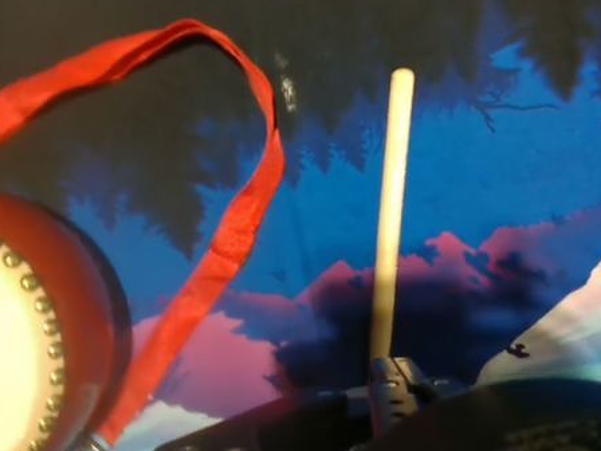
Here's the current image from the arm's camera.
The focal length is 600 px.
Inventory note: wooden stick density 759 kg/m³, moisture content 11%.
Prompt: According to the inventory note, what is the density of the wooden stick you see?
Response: The wooden stick's density is 759 kg/m³.

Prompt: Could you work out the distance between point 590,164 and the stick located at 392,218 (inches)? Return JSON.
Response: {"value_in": 5.5}

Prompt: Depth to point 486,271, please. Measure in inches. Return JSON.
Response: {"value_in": 16.8}

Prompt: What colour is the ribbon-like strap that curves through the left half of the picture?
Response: The strap is red.

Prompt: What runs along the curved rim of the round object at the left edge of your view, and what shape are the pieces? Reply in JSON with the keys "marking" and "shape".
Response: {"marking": "a row of metallic studs", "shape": "round"}

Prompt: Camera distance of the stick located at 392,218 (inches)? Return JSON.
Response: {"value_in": 16.6}

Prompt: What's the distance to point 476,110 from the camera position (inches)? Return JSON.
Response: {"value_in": 16.5}

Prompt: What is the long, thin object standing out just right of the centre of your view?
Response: It is a plain wooden stick with a rounded end.

